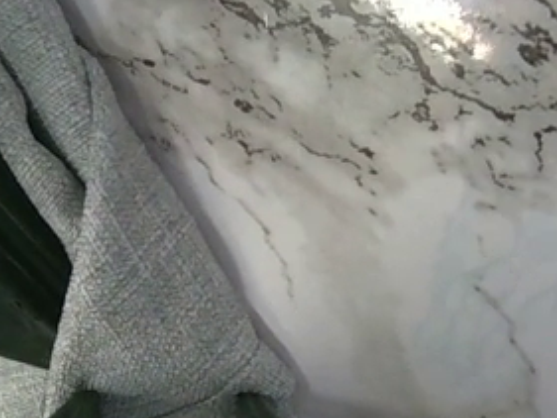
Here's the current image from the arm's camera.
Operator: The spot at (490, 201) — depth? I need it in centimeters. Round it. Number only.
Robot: 11
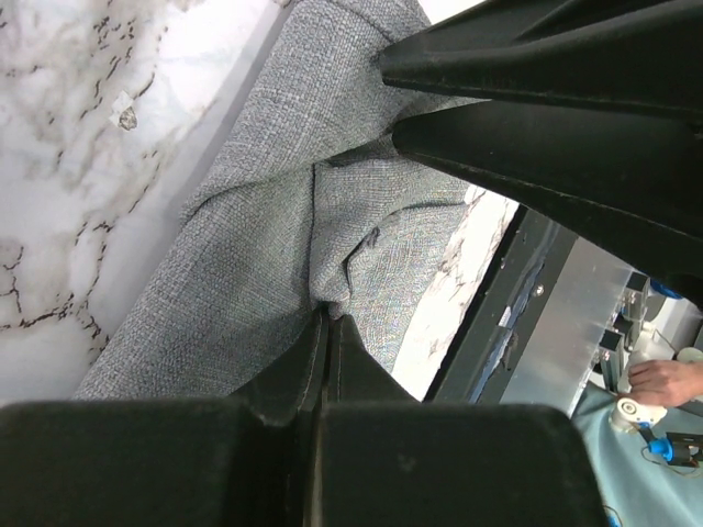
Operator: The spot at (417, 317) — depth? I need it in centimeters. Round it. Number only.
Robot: 22
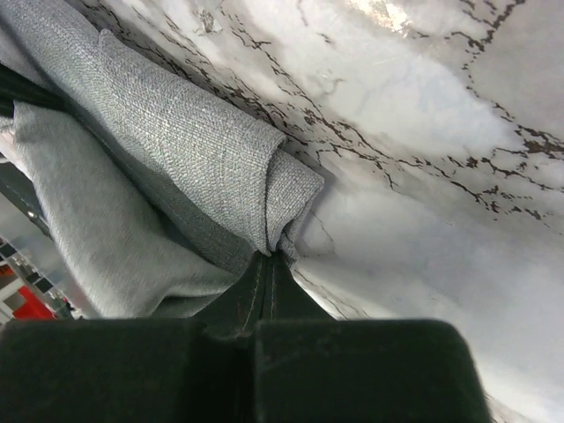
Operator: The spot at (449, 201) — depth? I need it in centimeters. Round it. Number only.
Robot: 9
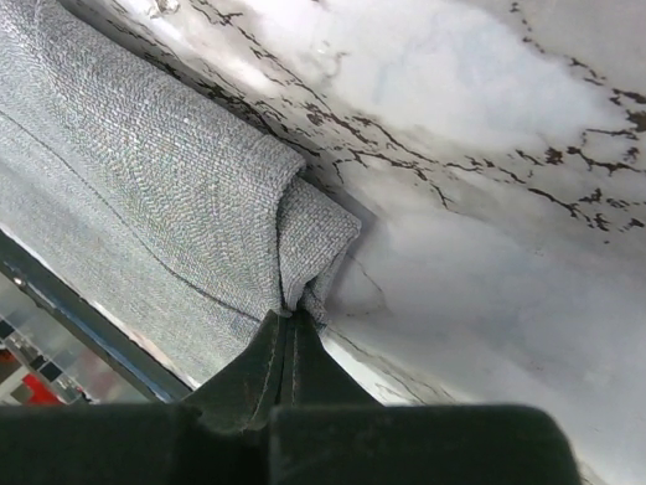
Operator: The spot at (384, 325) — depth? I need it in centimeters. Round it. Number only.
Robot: 13
